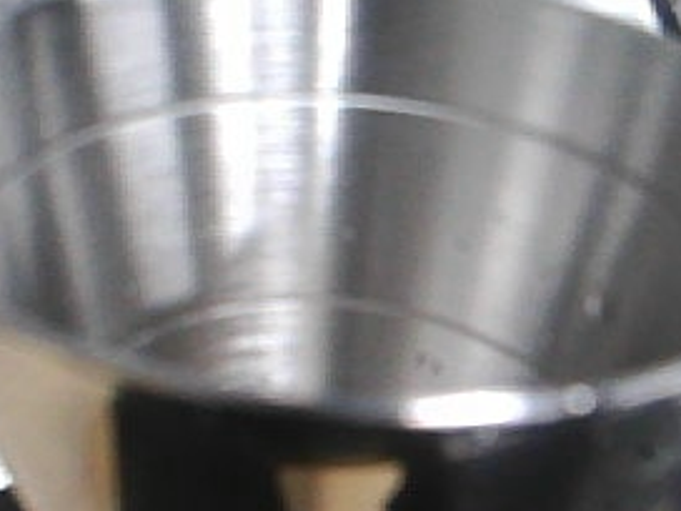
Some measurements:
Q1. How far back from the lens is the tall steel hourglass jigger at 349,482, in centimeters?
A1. 5.5 cm

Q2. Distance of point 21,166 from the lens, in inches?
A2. 3.7 in

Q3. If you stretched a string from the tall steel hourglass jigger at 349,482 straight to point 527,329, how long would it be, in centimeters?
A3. 5.7 cm

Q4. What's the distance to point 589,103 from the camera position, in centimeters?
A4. 10.3 cm

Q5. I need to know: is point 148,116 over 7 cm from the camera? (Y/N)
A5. Y

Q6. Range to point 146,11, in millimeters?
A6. 102 mm

